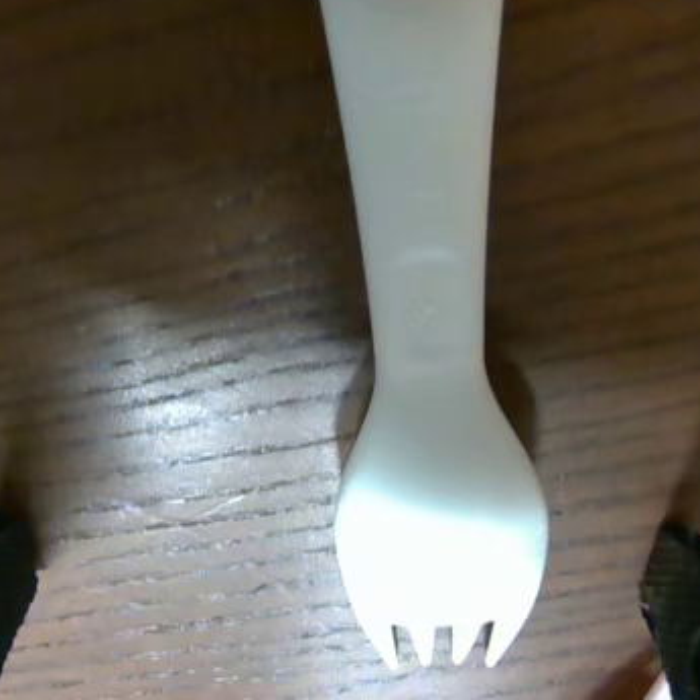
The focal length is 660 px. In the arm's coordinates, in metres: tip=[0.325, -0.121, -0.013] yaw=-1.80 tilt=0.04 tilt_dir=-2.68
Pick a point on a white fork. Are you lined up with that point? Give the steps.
White fork: at (443, 514)
Spot straight below the gripper: (333, 563)
Offset right in the picture ≈ 0.013 m
Offset up in the picture ≈ 0.020 m
Picture right, in the arm's axes = (cos(yaw), sin(yaw)) = (cos(-1.80), sin(-1.80)) = (-0.227, -0.974)
Picture up, in the arm's axes = (-sin(yaw), cos(yaw)) = (0.974, -0.227)
Move = offset right * picture right + offset up * picture up = 0.013 * (-0.227, -0.974) + 0.020 * (0.974, -0.227) = (0.017, -0.017) m
New position = tip + move = (0.325, -0.121) + (0.017, -0.017) = (0.342, -0.138) m
Length of the move = sqrt(0.017^2 + (-0.017)^2) = 0.024 m
Lined up (within 0.02 m)? 0.024 >= 0.02, so no
